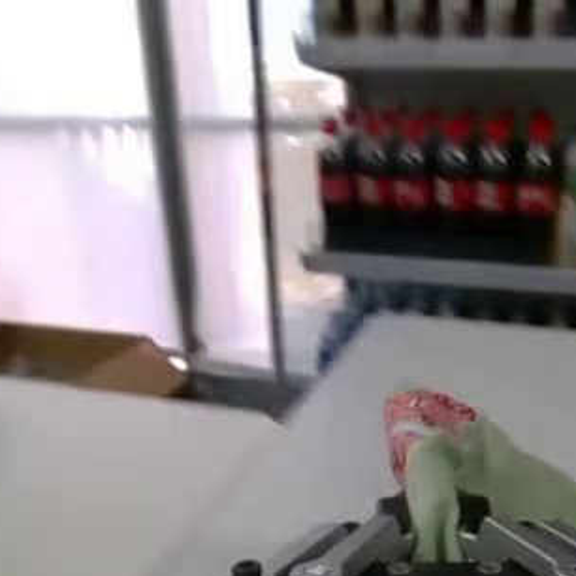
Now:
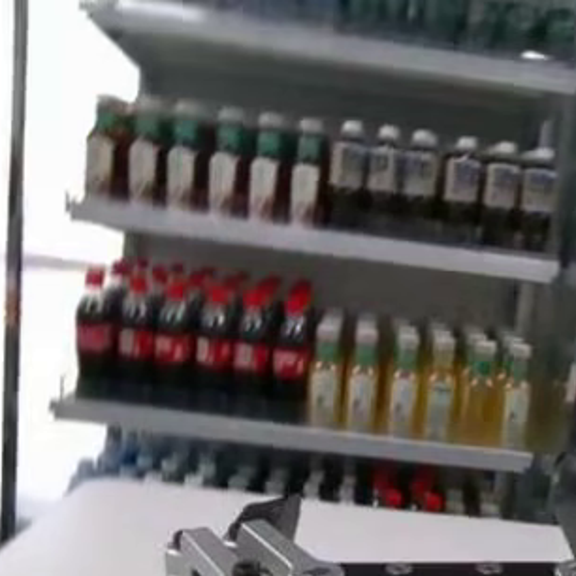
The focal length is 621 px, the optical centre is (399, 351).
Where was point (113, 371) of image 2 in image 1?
[357, 220]
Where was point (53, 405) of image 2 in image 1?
[303, 258]
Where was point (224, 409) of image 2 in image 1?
[468, 253]
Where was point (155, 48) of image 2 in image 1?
out of view
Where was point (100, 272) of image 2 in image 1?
[334, 119]
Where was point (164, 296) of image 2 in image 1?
[399, 138]
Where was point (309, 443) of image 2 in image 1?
[557, 285]
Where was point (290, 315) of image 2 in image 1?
[532, 146]
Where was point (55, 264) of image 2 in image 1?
[279, 124]
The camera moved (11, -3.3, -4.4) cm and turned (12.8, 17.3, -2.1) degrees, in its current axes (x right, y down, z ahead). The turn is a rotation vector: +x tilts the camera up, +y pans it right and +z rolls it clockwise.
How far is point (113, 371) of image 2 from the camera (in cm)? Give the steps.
Same point in image 1: (357, 220)
Lens distortion: small
With the camera's turn undone = (357, 220) rotated by (-12.8, -17.3, 2.1) degrees = (164, 353)
Shift in x = 164 − 113 = 51 px
Pixels from centre = 164 − 399 = -235 px
Depth = (focal length × move right − pixels from centre × move ahead) / shift = (621 × 11 − (-235) × (-4.4)) / 51 = (6831 − 1034) / 51 = 5797 / 51 = 113.7 cm
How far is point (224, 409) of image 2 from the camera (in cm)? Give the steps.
Same point in image 1: (468, 253)
Lens distortion: small
With the camera's turn undone = (468, 253) rotated by (-12.8, -17.3, 2.1) degrees = (279, 392)
Shift in x = 279 − 224 = 55 px
Pixels from centre = 279 − 399 = -120 px
Depth = (focal length × move right − pixels from centre × move ahead) / shift = (621 × 11 − (-120) × (-4.4)) / 55 = (6831 − 528) / 55 = 6303 / 55 = 114.6 cm
